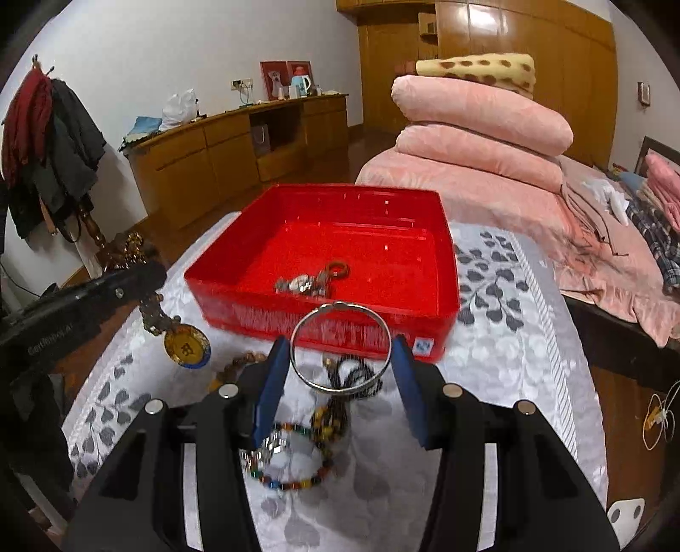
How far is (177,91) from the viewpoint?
4.114ft

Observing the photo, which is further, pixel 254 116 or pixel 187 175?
pixel 254 116

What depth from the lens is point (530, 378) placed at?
0.183 m

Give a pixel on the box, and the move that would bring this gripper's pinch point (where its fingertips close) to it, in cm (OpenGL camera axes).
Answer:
(238, 258), offset (-13.1, 6.2, -18.4)

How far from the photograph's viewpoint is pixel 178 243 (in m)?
1.378

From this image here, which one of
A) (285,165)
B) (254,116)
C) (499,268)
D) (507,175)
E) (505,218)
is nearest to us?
(499,268)

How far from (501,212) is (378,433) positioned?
25.83 inches

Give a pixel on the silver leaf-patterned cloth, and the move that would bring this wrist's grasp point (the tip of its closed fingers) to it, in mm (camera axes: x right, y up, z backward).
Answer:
(509, 339), offset (170, -25, -91)

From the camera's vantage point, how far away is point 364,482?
0.143m

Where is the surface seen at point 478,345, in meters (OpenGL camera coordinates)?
(0.133, -0.064, -0.222)

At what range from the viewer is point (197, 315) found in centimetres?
27.2

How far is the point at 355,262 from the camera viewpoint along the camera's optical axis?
33.0 centimetres

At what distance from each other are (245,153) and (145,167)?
28.12 inches

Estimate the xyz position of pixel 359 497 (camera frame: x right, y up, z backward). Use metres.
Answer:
(0.013, -0.151, -0.134)

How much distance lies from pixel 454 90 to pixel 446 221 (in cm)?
69.7

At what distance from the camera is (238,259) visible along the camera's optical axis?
31.3cm

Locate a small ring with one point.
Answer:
(338, 275)

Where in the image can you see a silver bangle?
(340, 304)

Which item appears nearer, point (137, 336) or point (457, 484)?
point (457, 484)

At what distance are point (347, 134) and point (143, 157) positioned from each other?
2124 millimetres

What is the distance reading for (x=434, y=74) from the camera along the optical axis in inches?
25.85
